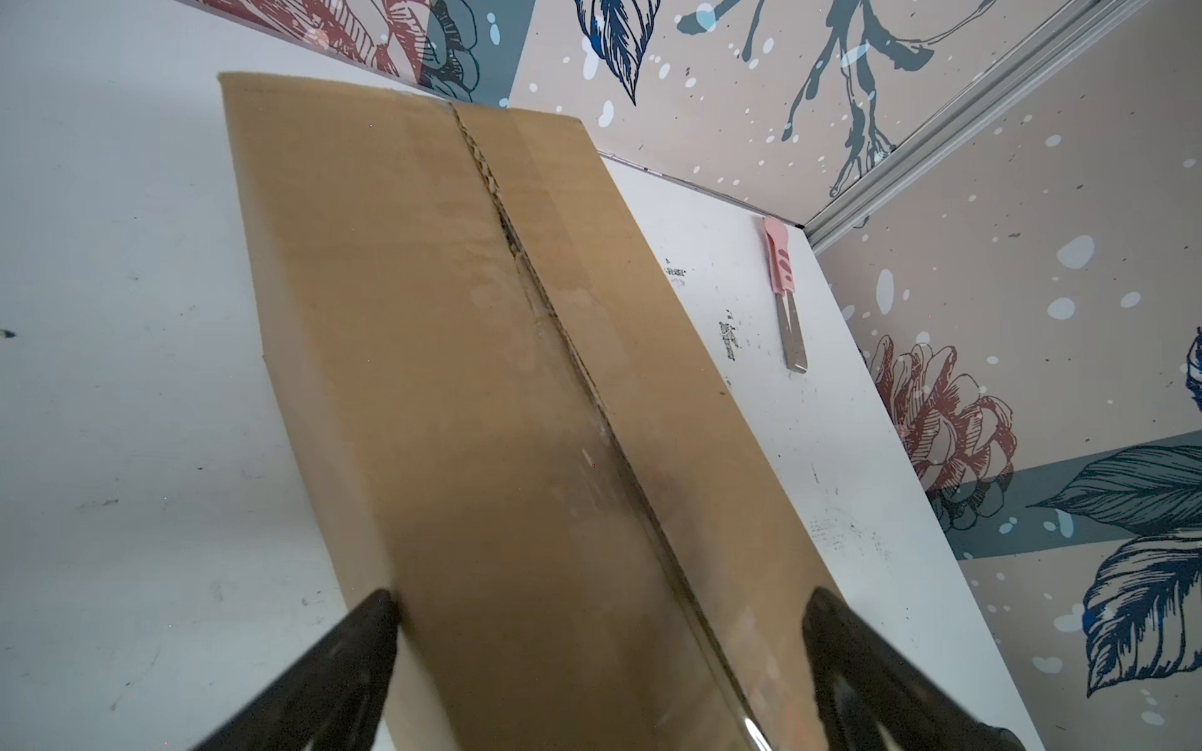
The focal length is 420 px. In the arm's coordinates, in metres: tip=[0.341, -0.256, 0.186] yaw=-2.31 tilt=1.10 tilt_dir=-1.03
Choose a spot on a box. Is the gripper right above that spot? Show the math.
Box: pixel (536, 470)
Going straight down, the gripper lands at: (573, 613)
Offset right in the picture ≈ -0.012 m
Offset up in the picture ≈ 0.031 m
Picture right, in the arm's axes = (cos(yaw), sin(yaw)) = (cos(-2.31), sin(-2.31)) = (-0.674, -0.739)
Picture up, in the arm's axes = (-sin(yaw), cos(yaw)) = (0.739, -0.674)
Move = offset right × picture right + offset up × picture up = -0.012 × (-0.674, -0.739) + 0.031 × (0.739, -0.674) = (0.031, -0.012) m
Target = tip + move = (0.341, -0.256) + (0.031, -0.012) = (0.372, -0.268) m
Distance to move = √(0.031² + (-0.012)²) = 0.033 m
Lined up (within 0.02 m)? 0.033 ≥ 0.02, so no
